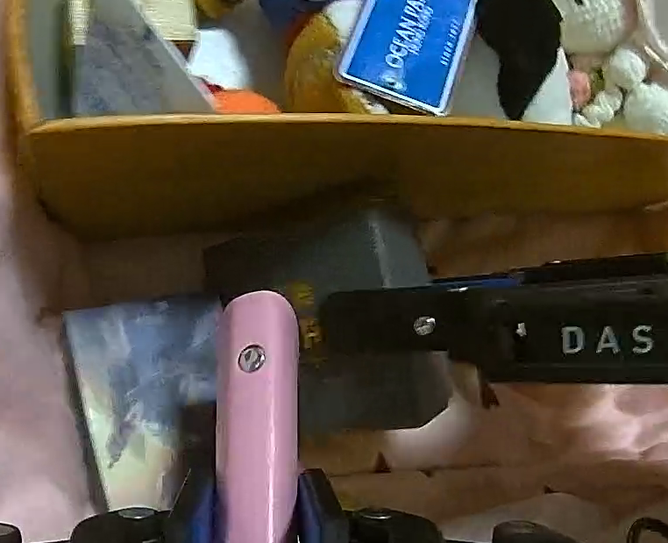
Input: Please tell me the depth of the brown plush bear near (302, 0) as seen from the camera.
A: 9.1 inches
B: 19.2 inches
Output: A
Input: Who's closer to the camera, the open orange cardboard box near (345, 176) or the point at (381, 297)?
A: the open orange cardboard box near (345, 176)
B: the point at (381, 297)
Output: B
Input: How far does the camera sit from the point at (117, 233)?
A: 5.7 inches
B: 9.2 inches
C: 24.0 inches
D: 14.9 inches
Output: B
